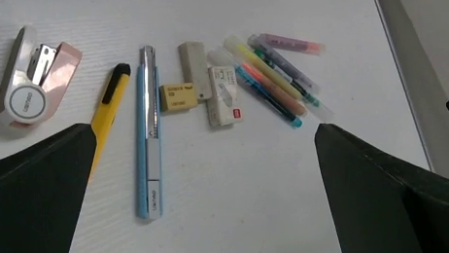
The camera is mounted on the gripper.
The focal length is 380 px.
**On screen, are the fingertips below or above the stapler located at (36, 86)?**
below

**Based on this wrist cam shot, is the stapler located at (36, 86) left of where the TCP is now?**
yes

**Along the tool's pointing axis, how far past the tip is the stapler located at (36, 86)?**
approximately 7.1 cm

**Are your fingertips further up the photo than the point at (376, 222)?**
yes

